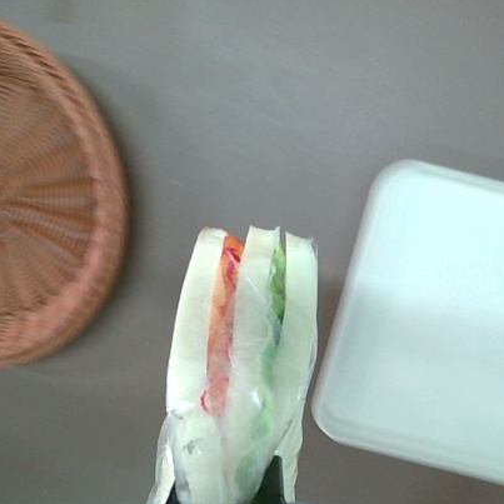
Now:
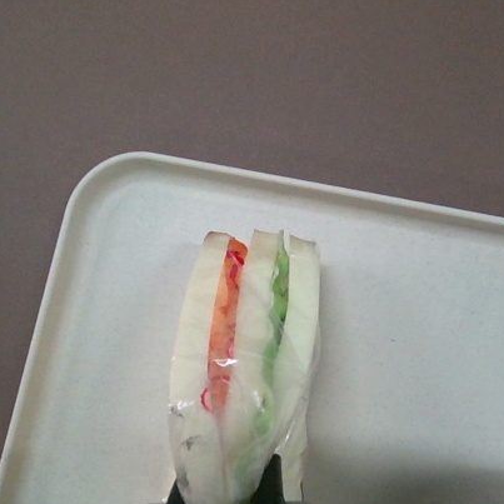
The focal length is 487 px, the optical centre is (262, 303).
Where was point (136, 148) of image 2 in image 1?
[404, 153]
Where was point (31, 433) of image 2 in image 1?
[345, 306]
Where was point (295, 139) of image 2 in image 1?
[496, 152]
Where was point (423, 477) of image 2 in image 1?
out of view
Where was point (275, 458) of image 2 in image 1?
on the gripper
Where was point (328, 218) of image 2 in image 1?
out of view
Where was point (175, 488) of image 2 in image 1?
on the gripper
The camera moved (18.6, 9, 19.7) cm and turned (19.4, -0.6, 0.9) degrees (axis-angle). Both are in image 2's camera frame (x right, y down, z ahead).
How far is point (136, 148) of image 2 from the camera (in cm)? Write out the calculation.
In image 1: (404, 153)
Lens distortion: small
With the camera's turn undone = (404, 153) rotated by (-19.4, 0.6, -0.9) degrees = (402, 320)
Disparity in x = 402 − 136 = 266 px
Pixels from centre = 402 − 262 = 140 px
Depth = (focal length × move right − pixels from centre × move ahead) ÷ disparity = (487 × 18.6 − 140 × 19.7) ÷ 266 = (9058.2 − 2758) ÷ 266 = 6300.2 ÷ 266 = 23.7 cm
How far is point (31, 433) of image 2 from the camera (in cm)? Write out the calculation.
In image 1: (345, 306)
Lens distortion: small
With the camera's turn undone = (345, 306) rotated by (-19.4, 0.6, -0.9) degrees = (357, 477)
Disparity in x = 357 − 31 = 326 px
Pixels from centre = 357 − 262 = 95 px
Depth = (focal length × move right − pixels from centre × move ahead) ÷ disparity = (487 × 18.6 − 95 × 19.7) ÷ 326 = (9058.2 − 1871.5) ÷ 326 = 7186.7 ÷ 326 = 22.0 cm
